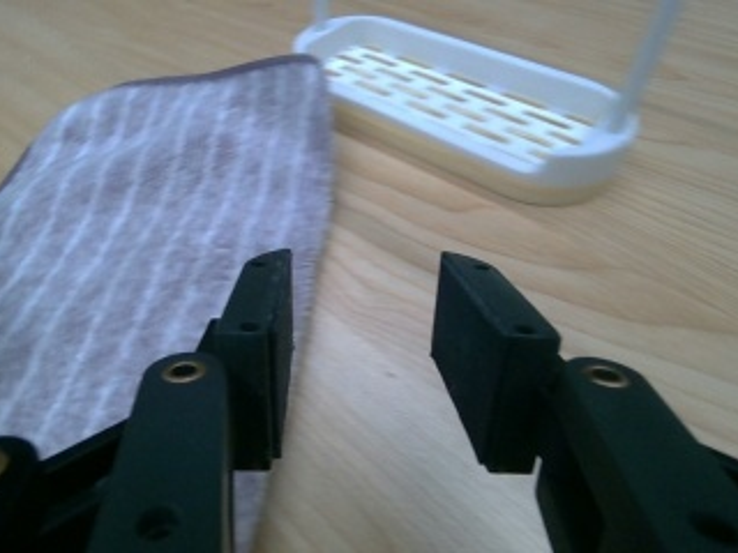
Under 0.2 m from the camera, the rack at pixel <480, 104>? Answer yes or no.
No.
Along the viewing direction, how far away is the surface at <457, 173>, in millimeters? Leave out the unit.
223
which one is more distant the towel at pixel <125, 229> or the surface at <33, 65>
surface at <33, 65>
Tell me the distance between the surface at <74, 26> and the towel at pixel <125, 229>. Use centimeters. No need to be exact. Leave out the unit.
23
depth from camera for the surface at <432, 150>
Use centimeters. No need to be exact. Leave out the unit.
22
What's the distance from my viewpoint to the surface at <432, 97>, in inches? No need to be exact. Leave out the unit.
10
